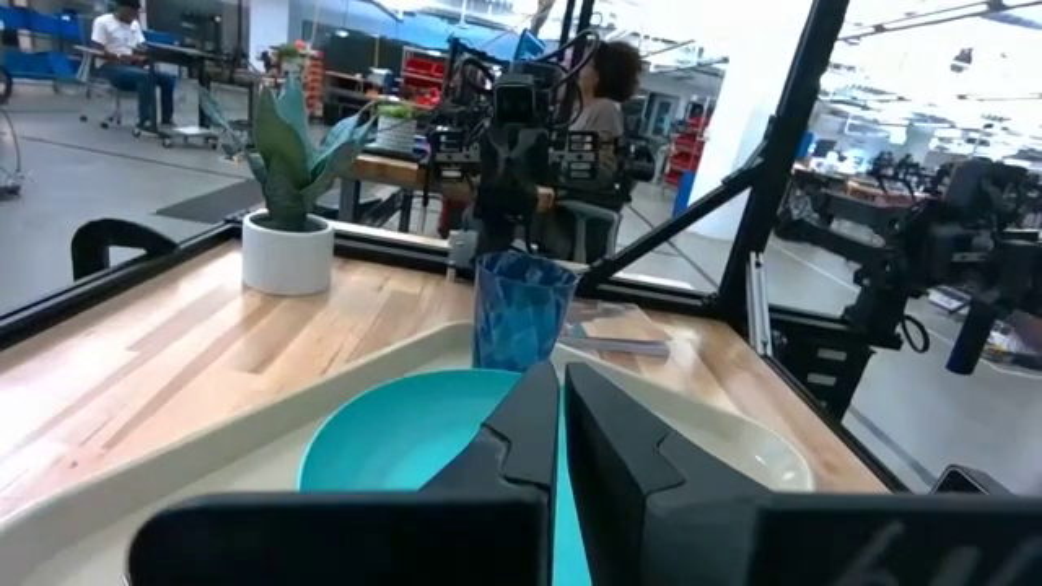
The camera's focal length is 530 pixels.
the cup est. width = 78 mm.
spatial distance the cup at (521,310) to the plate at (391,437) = 149 mm.
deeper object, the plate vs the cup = The cup.
